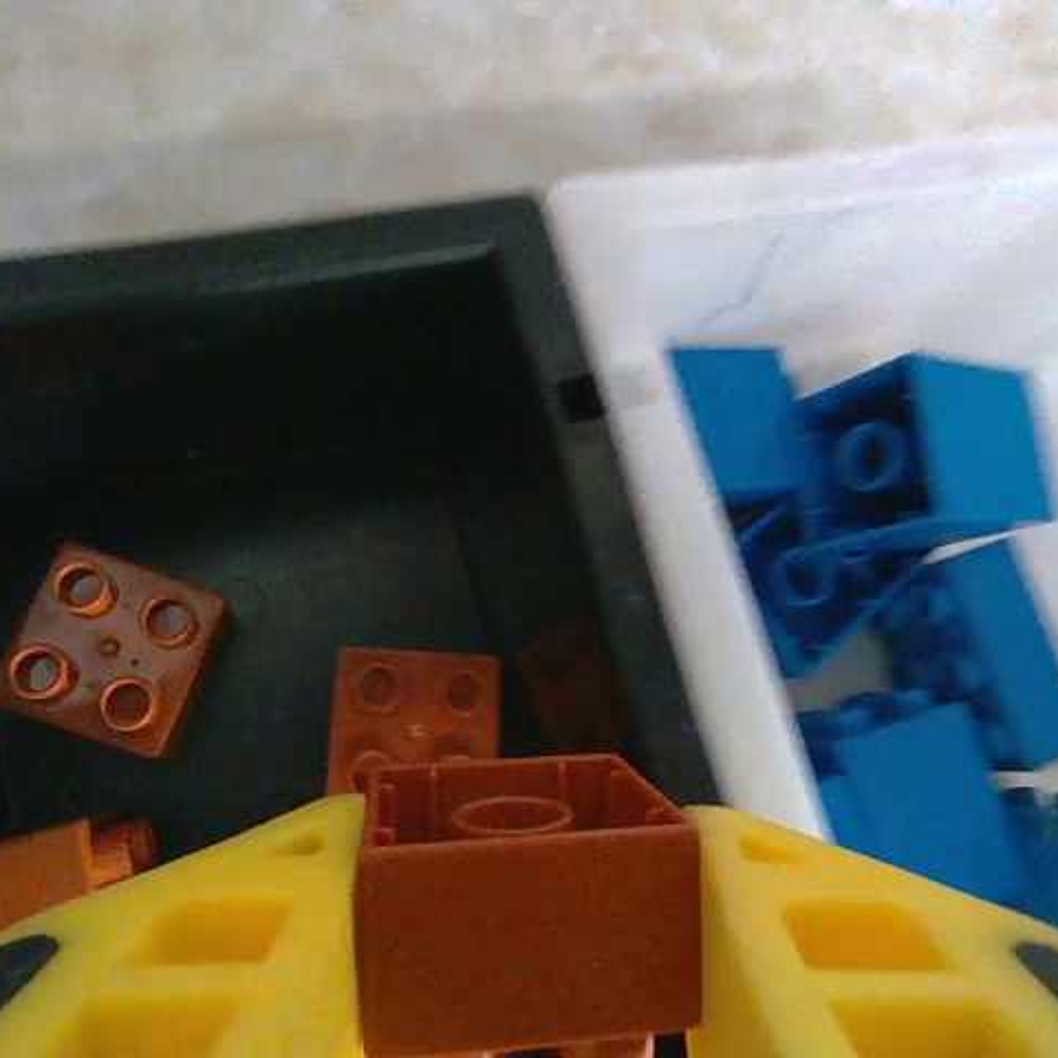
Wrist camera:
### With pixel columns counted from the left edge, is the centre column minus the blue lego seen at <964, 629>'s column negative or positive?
Negative.

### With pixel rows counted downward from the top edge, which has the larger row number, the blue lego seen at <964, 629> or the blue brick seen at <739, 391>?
The blue lego.

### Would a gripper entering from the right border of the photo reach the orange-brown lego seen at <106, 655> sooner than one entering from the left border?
No.

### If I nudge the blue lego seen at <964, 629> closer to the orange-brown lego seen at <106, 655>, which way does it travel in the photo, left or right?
Left.

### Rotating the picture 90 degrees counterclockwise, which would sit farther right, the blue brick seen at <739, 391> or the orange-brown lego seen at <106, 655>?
The orange-brown lego.

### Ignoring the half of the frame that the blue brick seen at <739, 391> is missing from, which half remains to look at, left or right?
Right.

